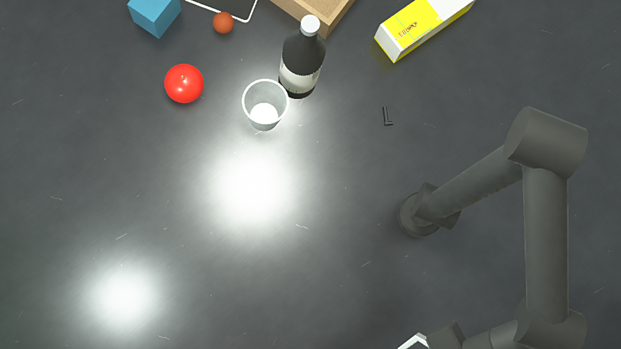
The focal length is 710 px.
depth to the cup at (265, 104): 142 cm
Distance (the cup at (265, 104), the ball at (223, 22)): 18 cm
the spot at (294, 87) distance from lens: 135 cm
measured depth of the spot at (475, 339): 96 cm
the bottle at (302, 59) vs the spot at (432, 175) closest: the bottle at (302, 59)
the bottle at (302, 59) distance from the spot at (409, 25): 29 cm
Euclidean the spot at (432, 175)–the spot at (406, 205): 10 cm
